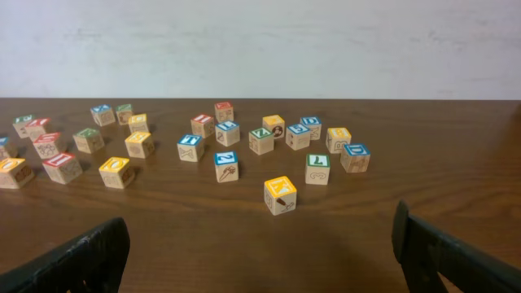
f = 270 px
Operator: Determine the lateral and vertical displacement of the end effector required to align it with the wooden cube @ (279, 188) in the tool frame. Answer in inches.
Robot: The gripper should go 0.9 inches right and 4.0 inches down.
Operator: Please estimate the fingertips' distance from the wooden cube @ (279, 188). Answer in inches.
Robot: About 8.5 inches.
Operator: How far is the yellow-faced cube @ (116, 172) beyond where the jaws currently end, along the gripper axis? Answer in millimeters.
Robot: About 221 millimeters along the axis.
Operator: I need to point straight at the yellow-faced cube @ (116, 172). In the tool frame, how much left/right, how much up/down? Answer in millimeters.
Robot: It's 184 millimeters left and 101 millimeters down.
